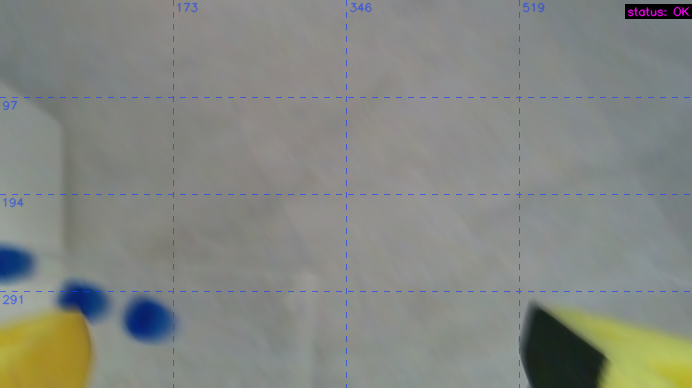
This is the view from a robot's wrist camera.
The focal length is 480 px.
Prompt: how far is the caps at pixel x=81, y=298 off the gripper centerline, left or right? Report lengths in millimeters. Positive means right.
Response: -89

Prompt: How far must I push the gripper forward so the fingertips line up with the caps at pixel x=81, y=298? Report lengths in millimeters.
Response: 76

